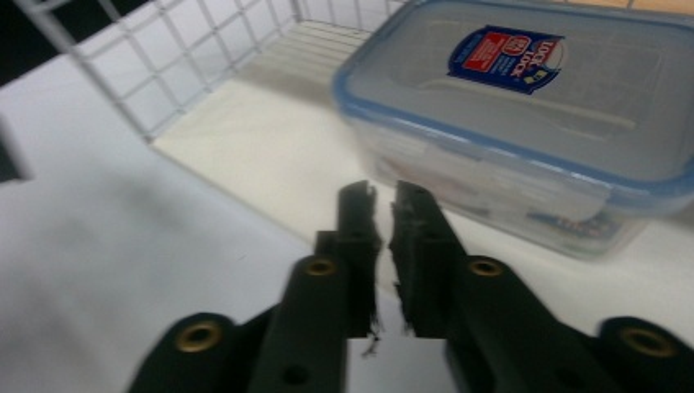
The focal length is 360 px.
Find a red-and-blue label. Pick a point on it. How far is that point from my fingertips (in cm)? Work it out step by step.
Where the fingertips would meet: at (374, 216), depth ≈ 11.2 cm
Red-and-blue label: at (504, 58), depth ≈ 13.2 cm
Forward = object depth − fingertip depth = 13.2 − 11.2 = 2.0 cm
Right of the fingertips ≈ 5.0 cm
Down from the fingertips ≈ -5.8 cm
Straight-line distance = √(forward² + right² + down²) = √(2.0² + 5.0² + (-5.8)²) = 7.9 cm
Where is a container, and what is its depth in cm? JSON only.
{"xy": [516, 102], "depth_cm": 11.7}
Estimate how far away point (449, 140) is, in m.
0.117
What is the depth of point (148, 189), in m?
0.220
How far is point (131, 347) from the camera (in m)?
0.158
